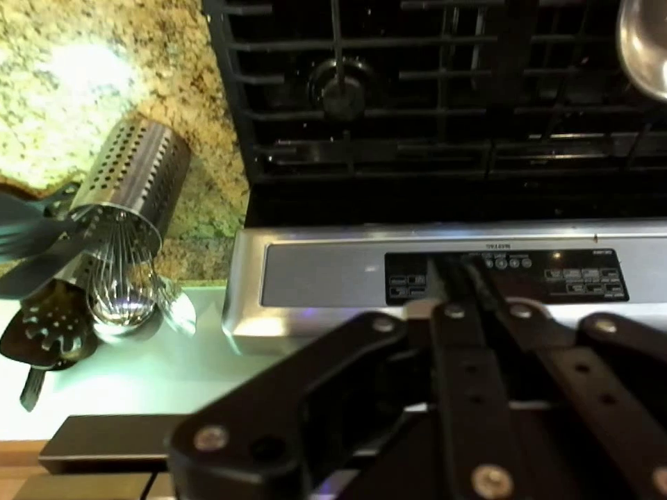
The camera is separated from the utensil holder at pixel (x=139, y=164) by 71.7 centimeters.
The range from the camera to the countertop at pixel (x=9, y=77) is 73.2 centimeters.
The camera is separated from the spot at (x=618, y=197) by 77.2 centimeters.
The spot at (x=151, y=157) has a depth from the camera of 73.5 centimeters.
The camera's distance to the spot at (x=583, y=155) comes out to 77.4 centimeters.
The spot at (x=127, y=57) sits 69.9 centimeters from the camera.
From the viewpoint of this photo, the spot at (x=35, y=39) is 68.8 centimeters away.
